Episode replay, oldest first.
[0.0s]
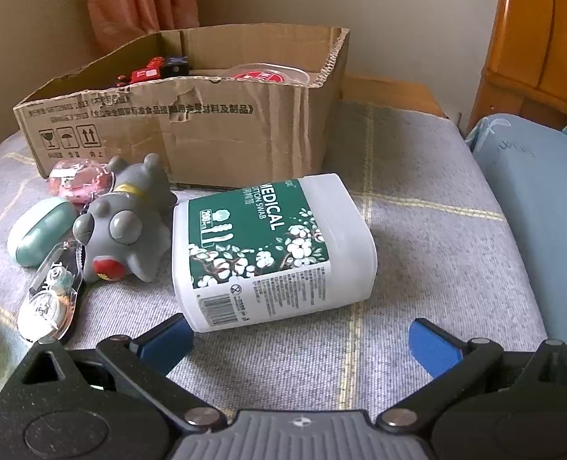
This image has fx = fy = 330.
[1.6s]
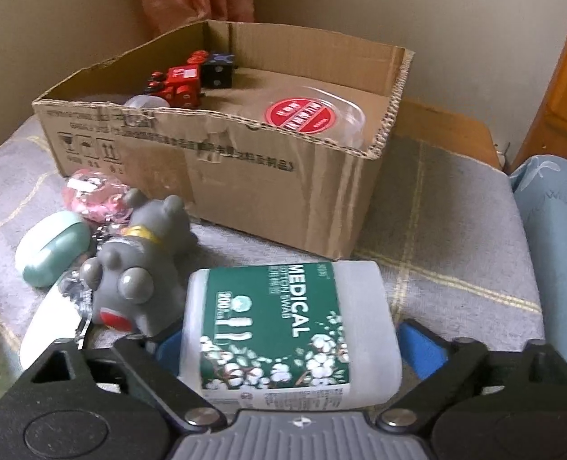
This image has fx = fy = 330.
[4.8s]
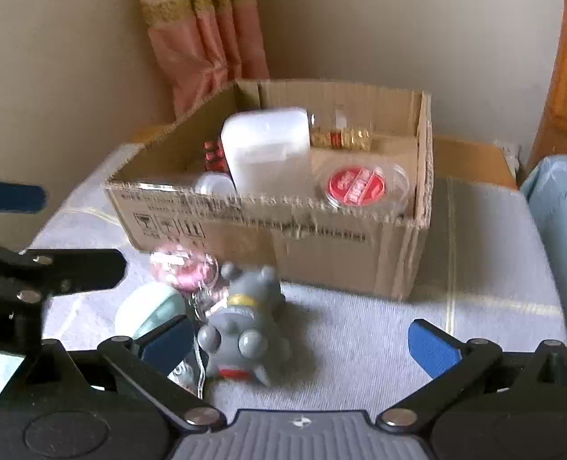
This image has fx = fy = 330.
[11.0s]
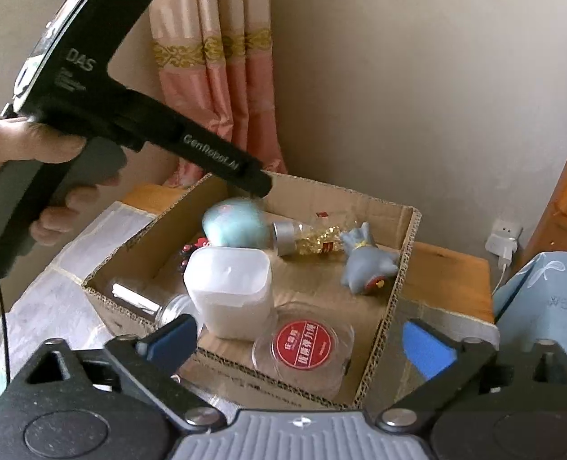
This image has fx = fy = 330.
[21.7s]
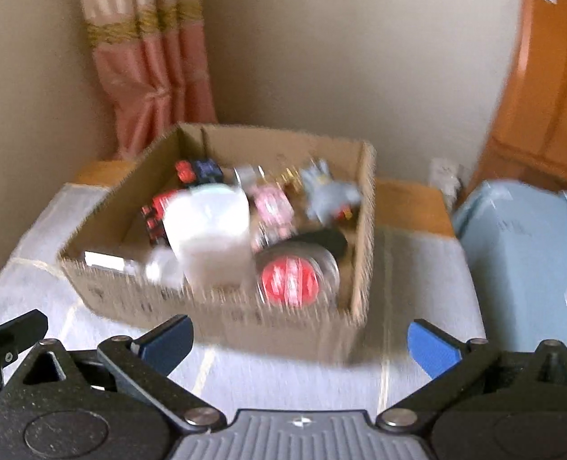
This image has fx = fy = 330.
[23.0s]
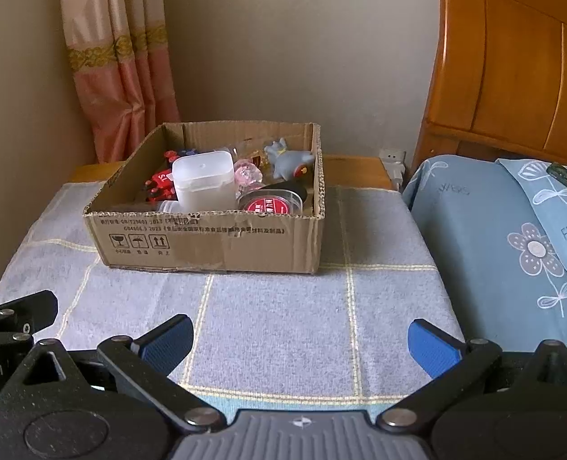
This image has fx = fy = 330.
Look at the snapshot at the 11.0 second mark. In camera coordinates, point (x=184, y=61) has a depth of 57.8 centimeters.
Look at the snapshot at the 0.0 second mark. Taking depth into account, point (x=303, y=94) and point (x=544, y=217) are 40.3 centimeters apart.
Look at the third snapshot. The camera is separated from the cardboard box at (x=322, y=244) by 21.2 centimeters.
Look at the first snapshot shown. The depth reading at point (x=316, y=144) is 19.1 centimeters.
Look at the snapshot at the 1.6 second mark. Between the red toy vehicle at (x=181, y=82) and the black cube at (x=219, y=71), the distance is 6.4 centimeters.
